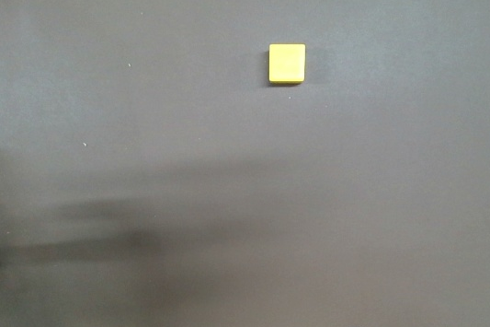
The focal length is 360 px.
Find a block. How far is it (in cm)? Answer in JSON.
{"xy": [287, 63], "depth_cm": 50.6}
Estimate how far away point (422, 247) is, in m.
0.61
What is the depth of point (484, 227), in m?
0.60
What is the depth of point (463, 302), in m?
0.64
